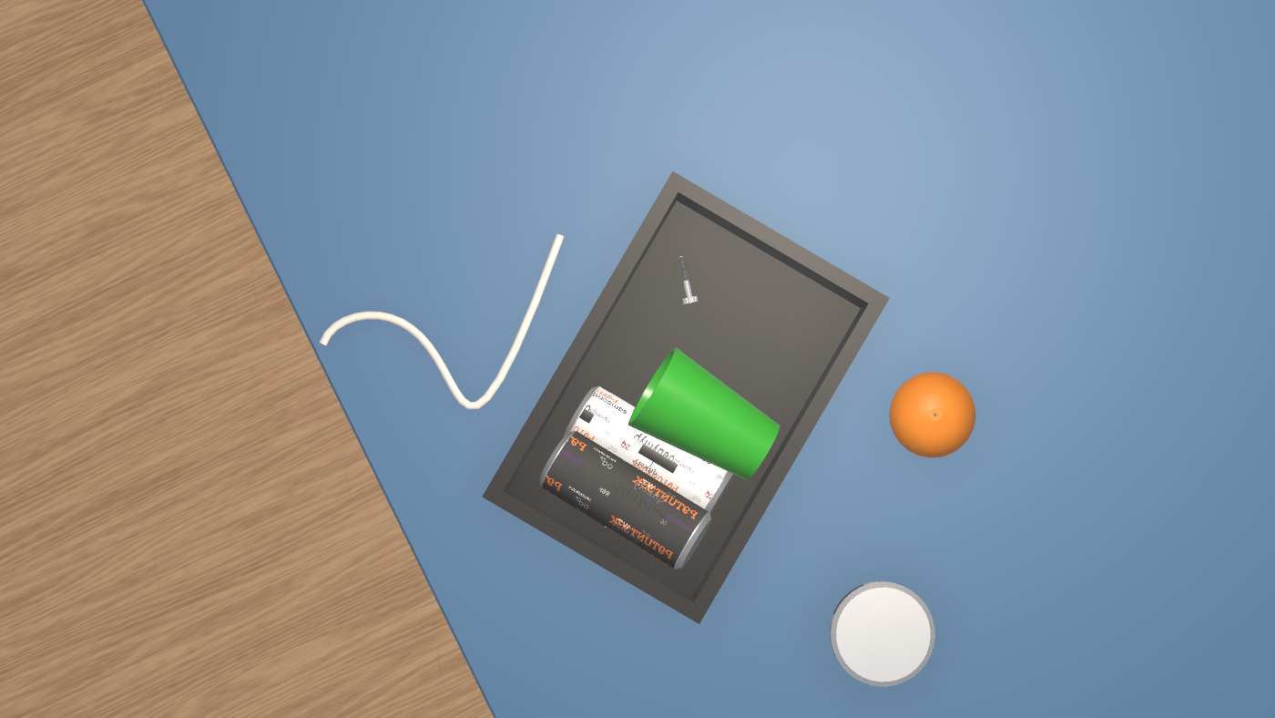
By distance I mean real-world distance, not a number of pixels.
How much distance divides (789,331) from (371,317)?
34.4 centimetres

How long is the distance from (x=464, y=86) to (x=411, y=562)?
2.920 ft

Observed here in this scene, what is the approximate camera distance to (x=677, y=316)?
331.7 cm

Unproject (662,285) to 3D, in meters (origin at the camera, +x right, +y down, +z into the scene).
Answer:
(0.021, -0.060, 3.317)

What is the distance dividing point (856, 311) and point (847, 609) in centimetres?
24.6

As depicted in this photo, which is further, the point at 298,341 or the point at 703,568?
the point at 298,341

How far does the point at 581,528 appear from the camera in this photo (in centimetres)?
331.3

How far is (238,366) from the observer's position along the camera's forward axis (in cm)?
410.1

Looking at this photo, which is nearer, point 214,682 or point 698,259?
point 698,259

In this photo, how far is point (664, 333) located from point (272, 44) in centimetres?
40.2

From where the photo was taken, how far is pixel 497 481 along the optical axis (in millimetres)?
3197

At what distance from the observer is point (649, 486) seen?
319.8cm

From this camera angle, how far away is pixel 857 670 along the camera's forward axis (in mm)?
3279

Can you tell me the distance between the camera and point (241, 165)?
10.900 feet

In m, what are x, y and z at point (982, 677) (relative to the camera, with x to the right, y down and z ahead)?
(0.284, 0.262, 3.314)

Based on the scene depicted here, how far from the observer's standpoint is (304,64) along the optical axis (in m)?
3.324

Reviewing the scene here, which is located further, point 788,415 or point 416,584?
point 416,584
